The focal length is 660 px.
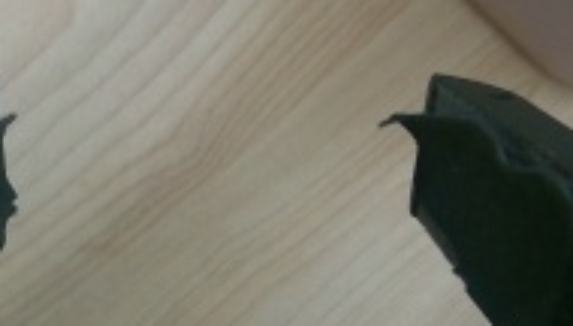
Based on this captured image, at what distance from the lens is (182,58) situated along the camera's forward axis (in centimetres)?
21.8

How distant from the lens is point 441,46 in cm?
23.9

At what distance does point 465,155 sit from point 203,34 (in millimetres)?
139

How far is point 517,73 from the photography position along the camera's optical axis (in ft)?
0.797

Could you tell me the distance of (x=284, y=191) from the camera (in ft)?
0.705

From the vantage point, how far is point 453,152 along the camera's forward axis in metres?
0.103

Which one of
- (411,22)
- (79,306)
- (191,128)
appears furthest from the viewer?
(411,22)

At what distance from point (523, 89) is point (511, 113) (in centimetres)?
15.1

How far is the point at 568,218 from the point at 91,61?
0.547 feet

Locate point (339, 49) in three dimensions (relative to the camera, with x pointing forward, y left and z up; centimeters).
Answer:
(23.1, -1.7, 3.9)

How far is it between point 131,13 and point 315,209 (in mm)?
90

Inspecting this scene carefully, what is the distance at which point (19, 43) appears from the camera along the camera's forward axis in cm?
20.7

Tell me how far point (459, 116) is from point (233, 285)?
0.386 ft

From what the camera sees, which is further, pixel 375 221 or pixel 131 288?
pixel 375 221

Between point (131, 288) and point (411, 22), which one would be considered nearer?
point (131, 288)

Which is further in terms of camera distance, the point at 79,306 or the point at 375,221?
the point at 375,221

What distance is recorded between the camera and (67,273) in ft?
0.636

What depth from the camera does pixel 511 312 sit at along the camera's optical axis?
92 millimetres

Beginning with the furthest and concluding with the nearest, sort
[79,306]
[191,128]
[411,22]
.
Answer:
1. [411,22]
2. [191,128]
3. [79,306]

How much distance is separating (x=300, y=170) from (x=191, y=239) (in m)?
0.042

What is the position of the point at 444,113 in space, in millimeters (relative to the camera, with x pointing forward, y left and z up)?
(107, -24, 8)

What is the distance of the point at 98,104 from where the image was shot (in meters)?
0.208

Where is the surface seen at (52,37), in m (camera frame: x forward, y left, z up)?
(0.210, 0.079, 0.042)
